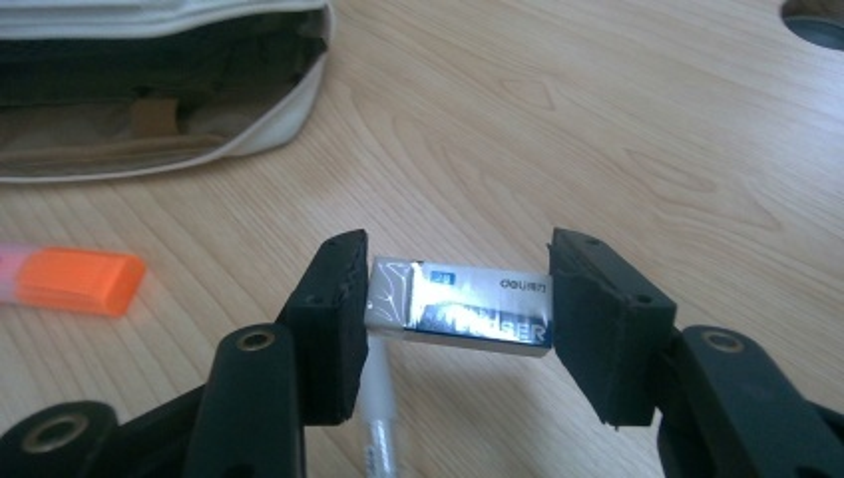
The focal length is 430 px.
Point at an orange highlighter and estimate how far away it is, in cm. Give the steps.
Position in the image: (56, 277)
Opposite edges: (67, 309), (73, 250)
Size in pixels = √((73 − 67)² + (309 − 250)²) = 59 px
True size ≈ 2.3 cm
Distance from the camera = focal length × true size ÷ size in pixels = 430 × 2.3 ÷ 59 = 16.8 cm
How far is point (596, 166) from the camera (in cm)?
18.2
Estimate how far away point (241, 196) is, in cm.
19.2
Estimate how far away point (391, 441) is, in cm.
13.0
